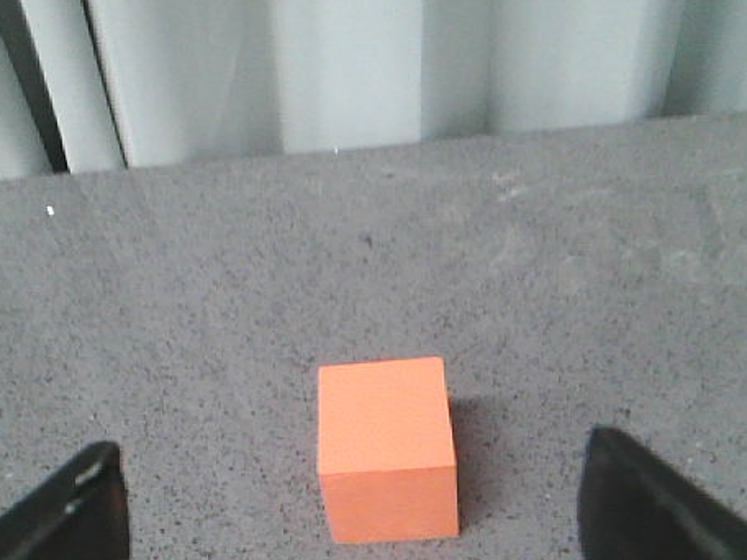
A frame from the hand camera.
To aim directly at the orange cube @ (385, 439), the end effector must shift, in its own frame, down.
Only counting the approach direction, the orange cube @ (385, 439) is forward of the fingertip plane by 20.4 centimetres.
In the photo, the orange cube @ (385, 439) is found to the right of the gripper.
